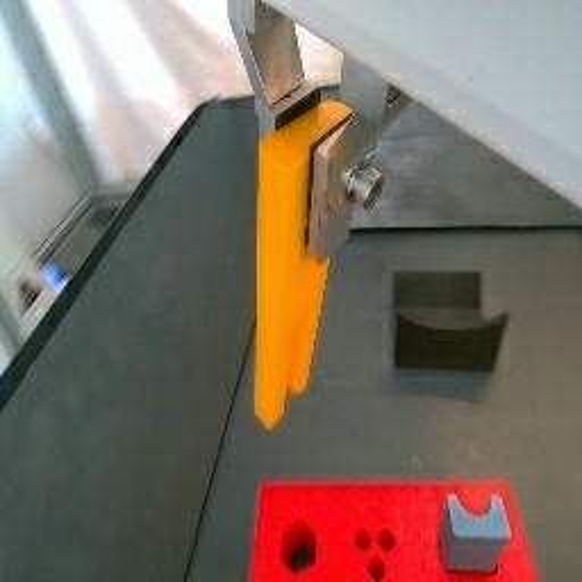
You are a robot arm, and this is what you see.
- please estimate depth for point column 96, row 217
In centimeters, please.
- Its depth is about 93.3 centimeters.
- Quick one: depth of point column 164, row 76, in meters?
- Depth: 0.796 meters.
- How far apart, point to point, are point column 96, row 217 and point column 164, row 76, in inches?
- Straight line: 13.4 inches.
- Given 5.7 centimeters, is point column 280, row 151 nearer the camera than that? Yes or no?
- No.
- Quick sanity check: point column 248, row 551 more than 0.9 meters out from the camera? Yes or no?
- No.
